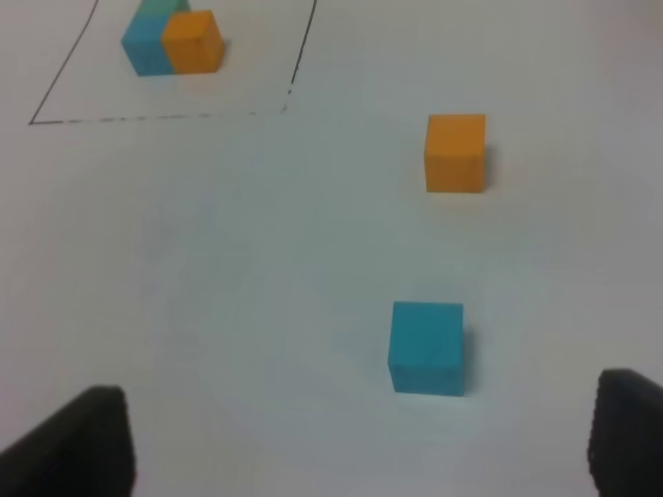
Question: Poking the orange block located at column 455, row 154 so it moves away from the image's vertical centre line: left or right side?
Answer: Left

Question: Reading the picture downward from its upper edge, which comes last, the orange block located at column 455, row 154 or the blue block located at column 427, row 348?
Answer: The blue block

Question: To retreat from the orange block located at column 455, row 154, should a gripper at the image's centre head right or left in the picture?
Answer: Left

